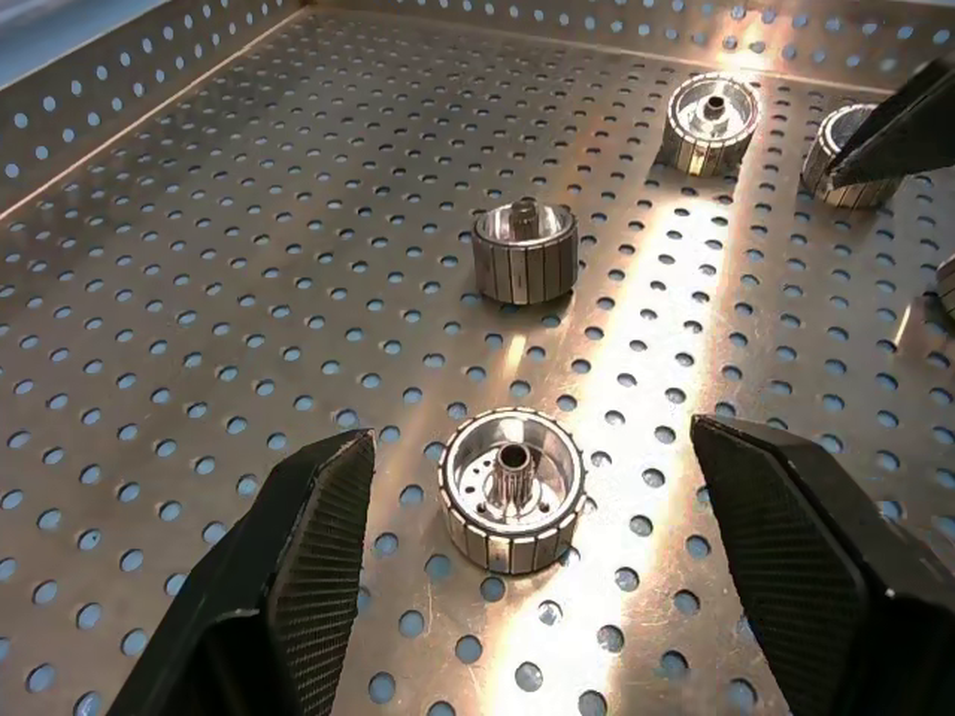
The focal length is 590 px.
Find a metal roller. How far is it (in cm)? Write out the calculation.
Position in the image: (525, 239)
Edge pixels: (525, 199), (525, 303)
Size in pixels = 303 − 199 = 104 px
Actual size ≈ 3.4 cm
Distance = focal length × actual size / size in pixels = 590 × 3.4 / 104 = 19.3 cm
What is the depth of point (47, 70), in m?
0.248
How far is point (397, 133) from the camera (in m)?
0.270
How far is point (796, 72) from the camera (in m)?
0.290
